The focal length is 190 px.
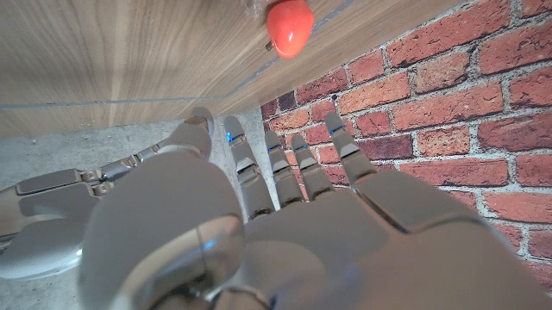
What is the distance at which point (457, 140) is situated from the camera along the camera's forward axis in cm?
41.7

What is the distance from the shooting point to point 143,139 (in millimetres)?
618

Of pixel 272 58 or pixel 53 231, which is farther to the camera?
pixel 272 58

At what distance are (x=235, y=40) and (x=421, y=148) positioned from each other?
1.554 feet

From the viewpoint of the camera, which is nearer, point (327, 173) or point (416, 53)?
point (416, 53)

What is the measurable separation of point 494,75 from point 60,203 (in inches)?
26.72

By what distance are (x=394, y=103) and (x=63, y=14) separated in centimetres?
58.8

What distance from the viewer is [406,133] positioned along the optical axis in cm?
48.2

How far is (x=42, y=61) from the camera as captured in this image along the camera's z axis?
23.0 centimetres

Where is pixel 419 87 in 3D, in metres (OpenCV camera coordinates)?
(0.339, -0.153, 0.439)

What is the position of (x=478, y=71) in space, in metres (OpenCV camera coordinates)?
(0.400, -0.157, 0.372)

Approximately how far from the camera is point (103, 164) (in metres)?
0.552

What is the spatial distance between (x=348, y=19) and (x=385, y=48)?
217 millimetres

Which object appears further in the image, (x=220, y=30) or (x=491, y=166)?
(x=491, y=166)

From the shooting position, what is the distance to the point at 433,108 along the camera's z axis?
1.414 ft

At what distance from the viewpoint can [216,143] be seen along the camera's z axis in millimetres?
779

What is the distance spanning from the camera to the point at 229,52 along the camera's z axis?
32.4 cm

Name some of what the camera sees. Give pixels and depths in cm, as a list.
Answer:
- ball [289, 26]: 22.2 cm
